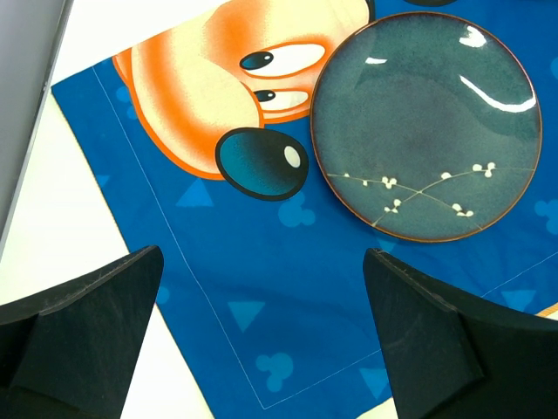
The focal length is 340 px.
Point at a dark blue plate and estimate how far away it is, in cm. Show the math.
Location: (427, 122)
Edge pixels: (310, 127), (542, 127)
Apparent span = 542 − 310 = 232 px
Real span ≈ 21.4 cm
Distance = focal length × real span / apparent span = 340 × 21.4 / 232 = 31.4 cm
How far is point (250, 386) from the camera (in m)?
0.31
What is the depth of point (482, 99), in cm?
32.2
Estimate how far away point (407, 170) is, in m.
0.32
